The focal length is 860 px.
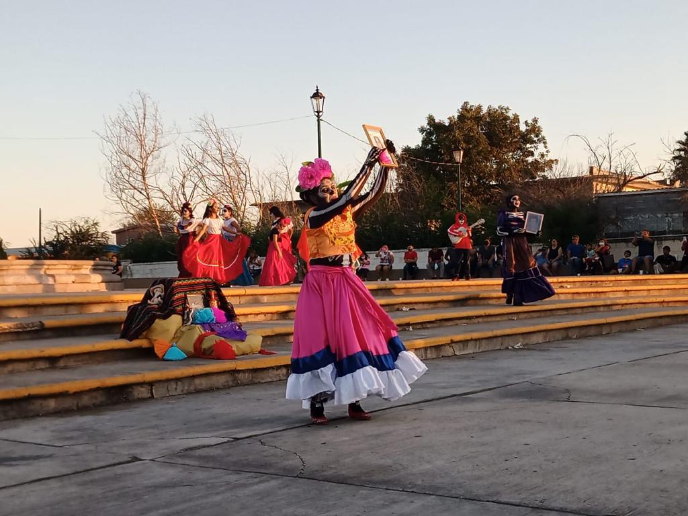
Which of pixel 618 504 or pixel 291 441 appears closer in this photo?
pixel 618 504

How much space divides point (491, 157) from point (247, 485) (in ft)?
151

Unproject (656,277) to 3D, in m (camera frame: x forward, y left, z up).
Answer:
(23.23, -8.41, -0.51)

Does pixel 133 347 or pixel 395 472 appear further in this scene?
pixel 133 347

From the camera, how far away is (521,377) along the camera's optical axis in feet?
29.5

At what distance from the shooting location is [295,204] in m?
49.3

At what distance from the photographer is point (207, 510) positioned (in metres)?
4.11

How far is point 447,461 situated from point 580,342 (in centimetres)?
864

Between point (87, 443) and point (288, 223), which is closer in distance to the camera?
point (87, 443)

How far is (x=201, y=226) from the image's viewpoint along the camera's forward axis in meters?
16.8

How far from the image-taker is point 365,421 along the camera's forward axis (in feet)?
21.4

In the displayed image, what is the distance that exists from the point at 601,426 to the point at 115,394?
13.8 feet

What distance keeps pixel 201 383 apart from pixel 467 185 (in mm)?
41811

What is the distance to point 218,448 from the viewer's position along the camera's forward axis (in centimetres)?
562

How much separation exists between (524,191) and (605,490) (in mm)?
42675

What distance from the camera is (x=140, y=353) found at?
9.51 meters

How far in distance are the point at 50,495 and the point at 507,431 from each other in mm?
2978

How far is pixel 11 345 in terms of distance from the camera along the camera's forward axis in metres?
9.20

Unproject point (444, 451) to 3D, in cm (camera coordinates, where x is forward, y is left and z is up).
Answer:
(527, -61, -118)

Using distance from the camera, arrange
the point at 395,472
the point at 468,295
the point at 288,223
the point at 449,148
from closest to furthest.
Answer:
1. the point at 395,472
2. the point at 468,295
3. the point at 288,223
4. the point at 449,148

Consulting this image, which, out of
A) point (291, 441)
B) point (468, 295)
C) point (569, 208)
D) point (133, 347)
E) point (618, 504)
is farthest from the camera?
point (569, 208)

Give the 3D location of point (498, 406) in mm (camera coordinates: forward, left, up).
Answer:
(6992, -1253, -1204)

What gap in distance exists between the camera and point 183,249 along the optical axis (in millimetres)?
16766
